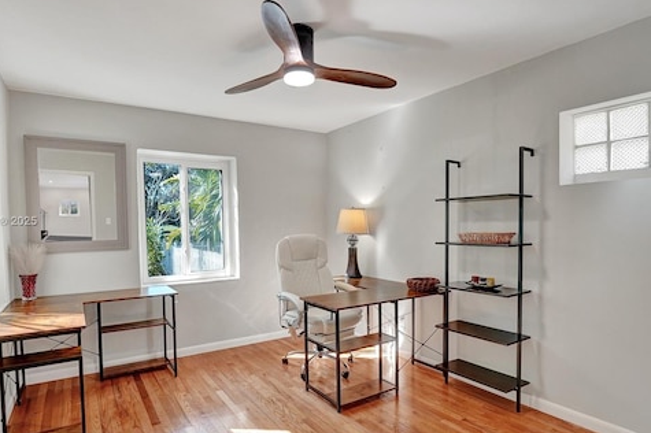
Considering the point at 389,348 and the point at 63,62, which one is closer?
the point at 63,62

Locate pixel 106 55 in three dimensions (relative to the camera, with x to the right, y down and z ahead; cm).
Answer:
(-147, -108, 258)

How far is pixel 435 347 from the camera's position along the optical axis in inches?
143

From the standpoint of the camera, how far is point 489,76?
3.22 m

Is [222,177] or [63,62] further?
[222,177]

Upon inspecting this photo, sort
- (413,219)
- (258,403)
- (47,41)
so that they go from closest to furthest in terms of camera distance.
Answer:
(47,41)
(258,403)
(413,219)

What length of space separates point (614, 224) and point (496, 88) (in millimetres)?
1293

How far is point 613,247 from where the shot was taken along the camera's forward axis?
2554 millimetres

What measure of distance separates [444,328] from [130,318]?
280 centimetres

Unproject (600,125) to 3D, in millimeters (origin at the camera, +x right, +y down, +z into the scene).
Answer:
(1752, -581, 2666)

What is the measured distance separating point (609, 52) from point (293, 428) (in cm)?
309

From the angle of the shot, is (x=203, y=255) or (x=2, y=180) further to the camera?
(x=203, y=255)

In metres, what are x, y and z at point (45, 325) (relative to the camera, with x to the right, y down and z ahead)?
(-1.67, 0.65, 2.24)

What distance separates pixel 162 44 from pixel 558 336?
3258mm

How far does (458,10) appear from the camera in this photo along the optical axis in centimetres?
223

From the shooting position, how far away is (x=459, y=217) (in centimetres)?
347

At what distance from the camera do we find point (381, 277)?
4219 millimetres

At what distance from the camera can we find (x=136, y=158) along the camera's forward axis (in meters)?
3.70

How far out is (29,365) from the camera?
216 centimetres

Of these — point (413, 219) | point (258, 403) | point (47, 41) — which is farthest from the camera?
point (413, 219)

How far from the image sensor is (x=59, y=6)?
199 cm

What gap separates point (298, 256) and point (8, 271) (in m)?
2.32

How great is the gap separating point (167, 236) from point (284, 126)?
71.6 inches
